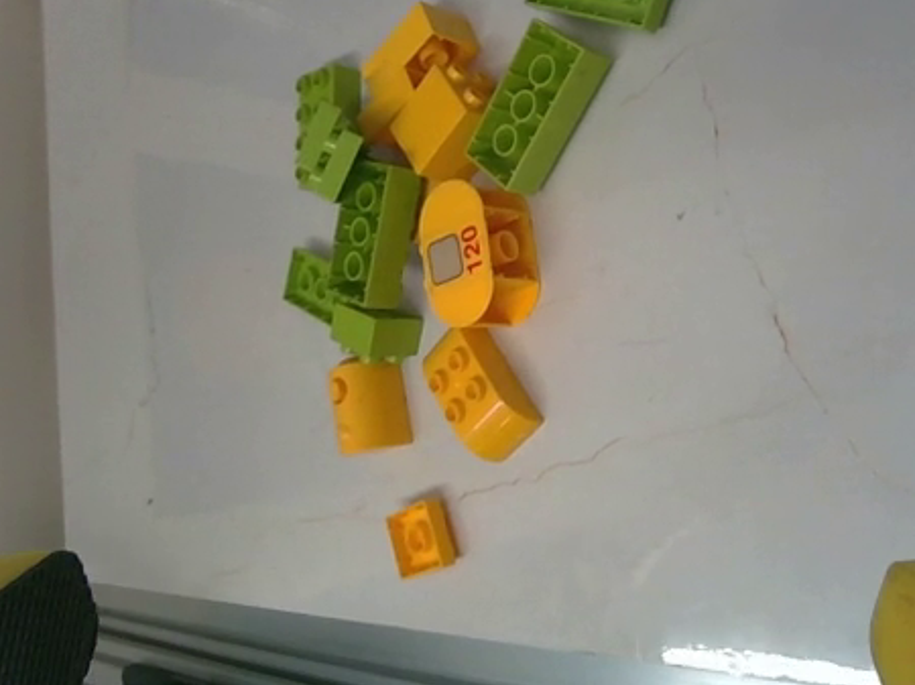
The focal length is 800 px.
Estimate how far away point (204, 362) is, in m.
0.545
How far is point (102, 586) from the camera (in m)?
0.665
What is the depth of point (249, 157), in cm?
51.0
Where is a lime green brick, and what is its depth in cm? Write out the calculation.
Position in the image: (379, 196)
Endpoints: (361, 305), (384, 166)
Apparent size = √((384 - 361)² + (305 - 166)²) = 141 px
Real size ≈ 6.3 cm
Depth = focal length × real size / apparent size = 800 × 6.3 / 141 = 35.7 cm
